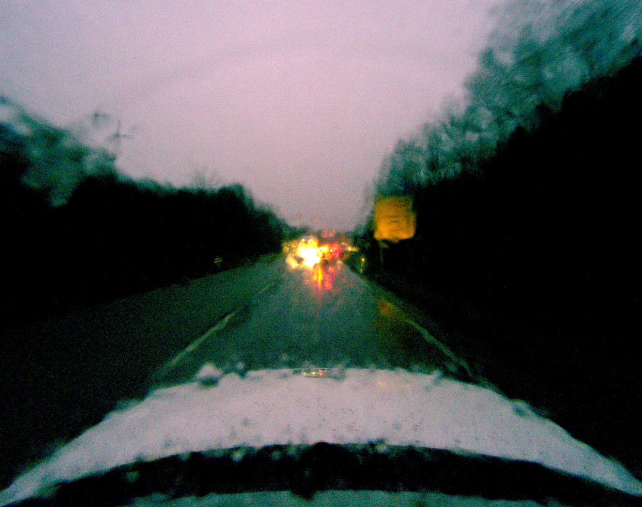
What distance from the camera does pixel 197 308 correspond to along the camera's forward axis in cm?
808

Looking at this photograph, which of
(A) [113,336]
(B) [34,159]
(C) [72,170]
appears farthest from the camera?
(C) [72,170]

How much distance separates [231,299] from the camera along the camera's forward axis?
9.38 metres

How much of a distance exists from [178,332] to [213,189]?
3268 cm

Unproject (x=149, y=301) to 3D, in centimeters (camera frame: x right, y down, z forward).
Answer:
(-471, 131, 910)

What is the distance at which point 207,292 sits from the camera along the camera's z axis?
10901 mm

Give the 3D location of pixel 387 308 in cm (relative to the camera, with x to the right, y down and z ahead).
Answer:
(401, 320, 1987)

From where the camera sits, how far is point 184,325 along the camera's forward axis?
6309mm

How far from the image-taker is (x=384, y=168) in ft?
63.5

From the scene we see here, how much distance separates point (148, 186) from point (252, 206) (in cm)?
3367

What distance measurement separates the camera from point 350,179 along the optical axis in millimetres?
19684

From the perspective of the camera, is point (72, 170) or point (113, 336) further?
point (72, 170)

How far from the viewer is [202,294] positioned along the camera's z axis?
400 inches

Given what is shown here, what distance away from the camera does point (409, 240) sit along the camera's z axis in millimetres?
19669

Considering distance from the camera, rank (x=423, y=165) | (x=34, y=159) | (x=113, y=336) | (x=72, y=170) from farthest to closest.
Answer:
1. (x=423, y=165)
2. (x=72, y=170)
3. (x=34, y=159)
4. (x=113, y=336)

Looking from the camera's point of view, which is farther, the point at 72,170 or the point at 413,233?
the point at 413,233

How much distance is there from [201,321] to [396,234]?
49.0 feet

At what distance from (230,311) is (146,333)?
1.83m

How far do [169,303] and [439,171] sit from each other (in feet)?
52.6

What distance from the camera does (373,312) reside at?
65.1 ft

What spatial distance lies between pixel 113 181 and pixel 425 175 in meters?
17.5

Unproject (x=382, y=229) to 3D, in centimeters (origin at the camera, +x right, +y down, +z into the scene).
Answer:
(374, -143, 1971)

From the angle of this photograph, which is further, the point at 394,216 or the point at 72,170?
the point at 394,216
